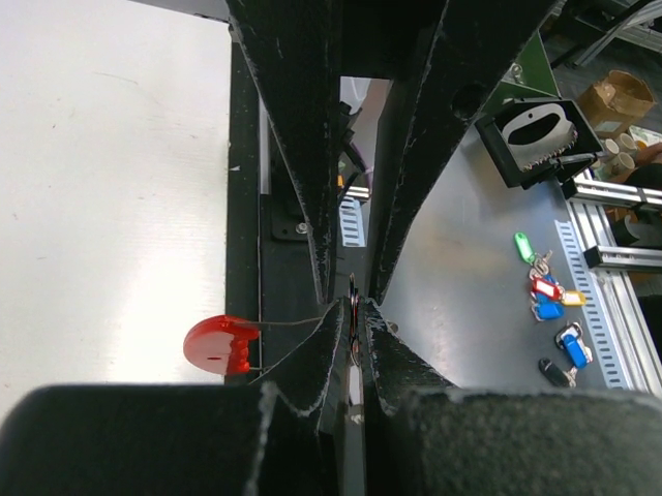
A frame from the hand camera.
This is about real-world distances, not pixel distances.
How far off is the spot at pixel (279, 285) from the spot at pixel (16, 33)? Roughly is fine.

417 millimetres

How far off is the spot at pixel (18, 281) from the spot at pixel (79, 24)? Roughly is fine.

339 millimetres

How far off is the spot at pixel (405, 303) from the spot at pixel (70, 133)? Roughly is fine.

419 millimetres

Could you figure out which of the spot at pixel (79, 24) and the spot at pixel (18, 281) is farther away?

The spot at pixel (79, 24)

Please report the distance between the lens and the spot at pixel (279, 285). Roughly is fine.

499 millimetres

